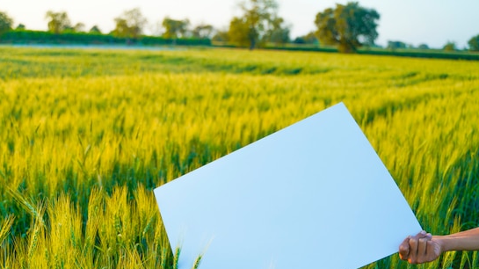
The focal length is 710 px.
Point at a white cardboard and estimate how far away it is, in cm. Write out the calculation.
Location: (284, 217)
Edges: (178, 262), (387, 172)
Apparent span = √((387 - 178)² + (262 - 172)²) = 228 px
Real span ≈ 53.0 cm
Depth = focal length · real span / apparent span = 710 · 53.0 / 228 = 165.0 cm
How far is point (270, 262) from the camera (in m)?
1.587
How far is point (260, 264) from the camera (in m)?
1.597
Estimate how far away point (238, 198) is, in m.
1.741
